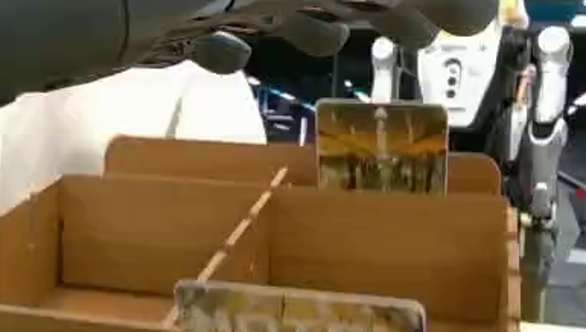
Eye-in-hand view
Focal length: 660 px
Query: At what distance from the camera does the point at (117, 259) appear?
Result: approximately 291mm
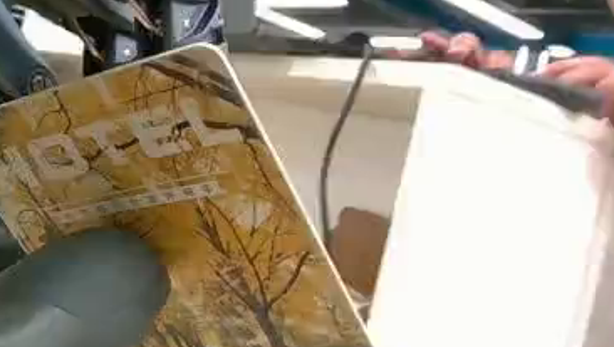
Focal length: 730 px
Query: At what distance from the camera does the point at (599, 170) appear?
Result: approximately 607mm
